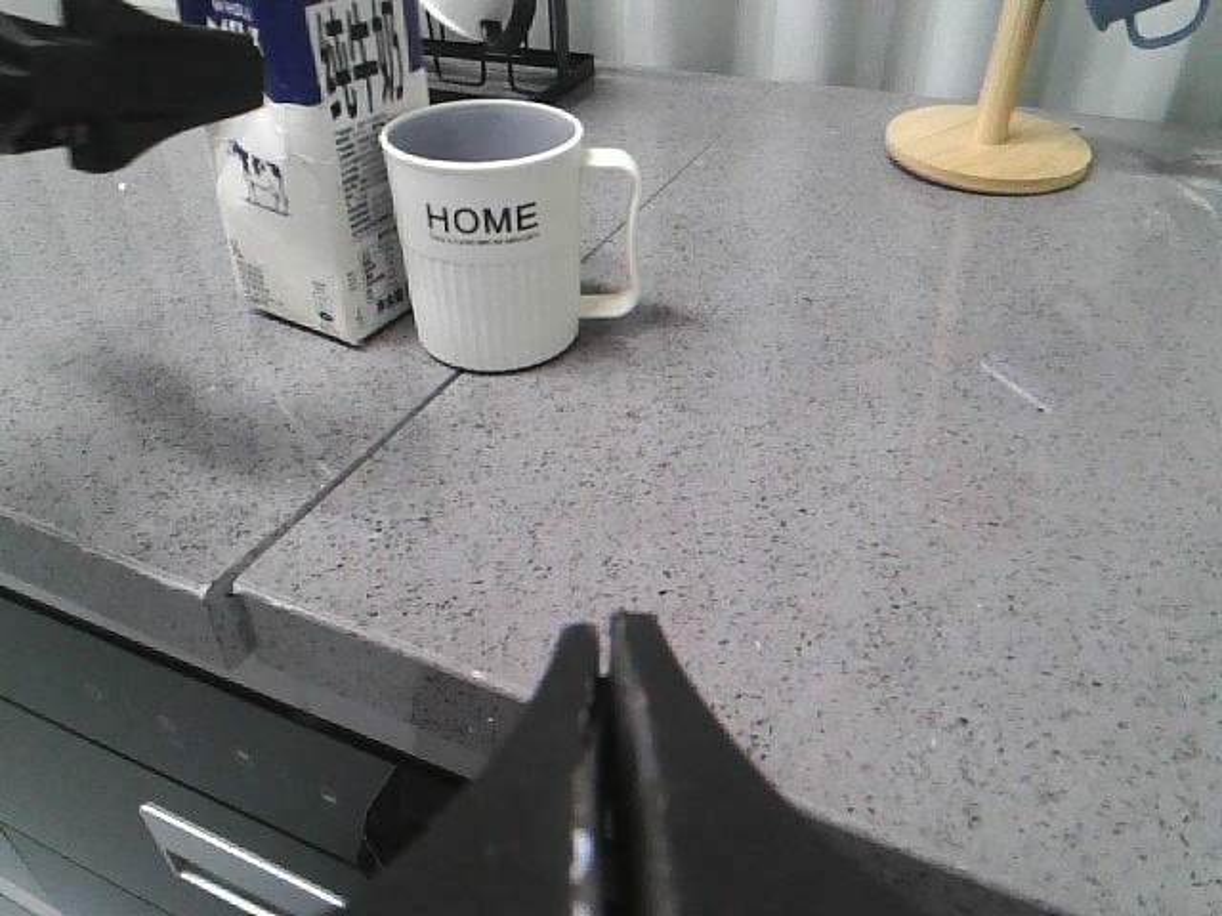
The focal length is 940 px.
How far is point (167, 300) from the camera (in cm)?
47.4
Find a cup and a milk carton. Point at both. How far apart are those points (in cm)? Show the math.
Cup: pixel (485, 170), depth ≈ 35.6 cm
Milk carton: pixel (302, 191), depth ≈ 38.9 cm
Offset across the image ≈ 7.9 cm
Depth offset = 38.9 - 35.6 = 3.3 cm
Distance = √(offset across the image² + depth offset²) = √(7.9² + 3.3²) = 8.6 cm
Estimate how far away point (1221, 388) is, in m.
0.401
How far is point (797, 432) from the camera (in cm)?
37.9
